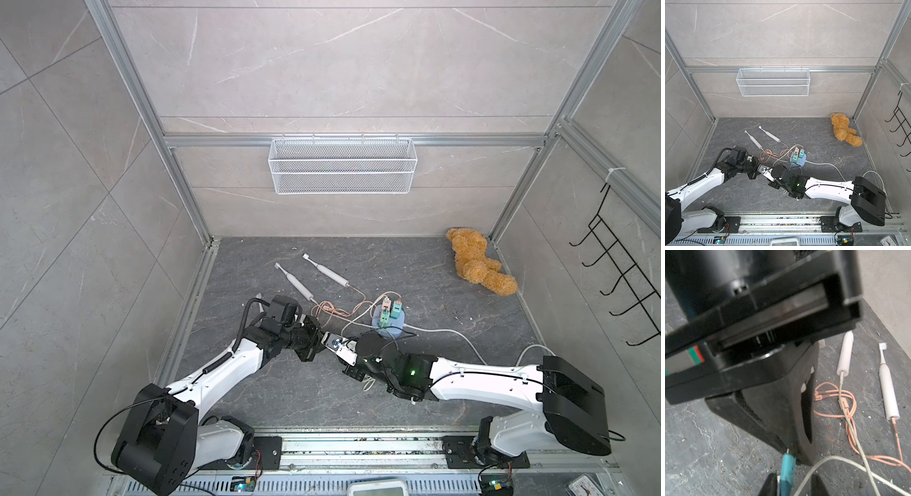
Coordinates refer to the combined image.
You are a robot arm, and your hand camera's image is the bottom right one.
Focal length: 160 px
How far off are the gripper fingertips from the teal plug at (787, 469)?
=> 0.014 metres
